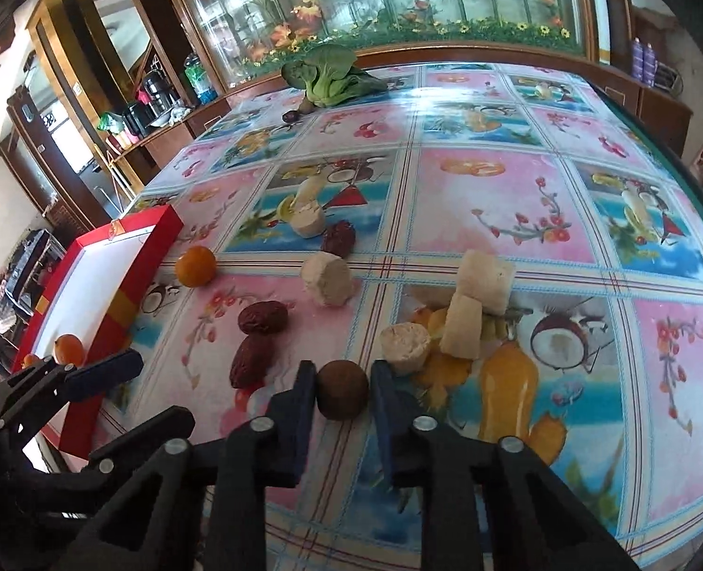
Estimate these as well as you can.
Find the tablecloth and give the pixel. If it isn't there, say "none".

(488, 202)

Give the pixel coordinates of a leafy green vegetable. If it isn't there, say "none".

(330, 77)

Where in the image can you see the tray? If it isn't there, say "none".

(126, 301)

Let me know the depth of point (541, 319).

12 cm

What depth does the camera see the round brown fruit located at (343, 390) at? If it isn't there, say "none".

11 cm

